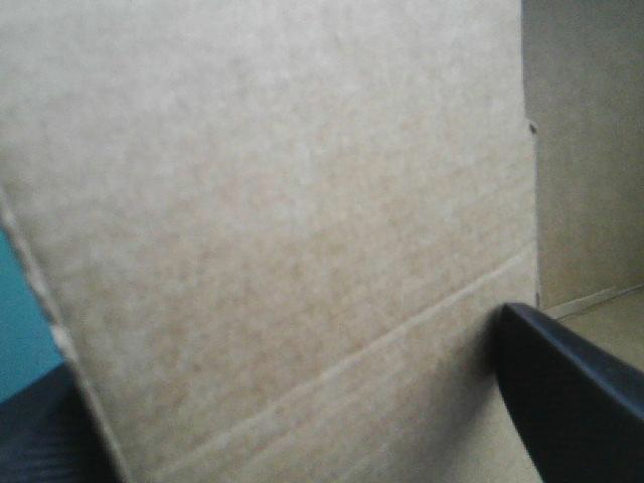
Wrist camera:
what is distance of the surface at column 584, row 379 to the camera
[A] 17.3 centimeters
[B] 8.5 centimeters
Answer: [B]
Which has the larger depth value, the surface at column 377, row 81 or the surface at column 105, row 344?
[A] the surface at column 377, row 81
[B] the surface at column 105, row 344
Answer: [A]
How far is the surface at column 225, row 282 from me, looking through this camera?
[A] 7.8 centimeters
[B] 4.5 centimeters
[C] 13.7 centimeters
Answer: [A]
farther from camera: the surface at column 435, row 134 than the surface at column 233, row 133?
[A] No
[B] Yes
Answer: [B]
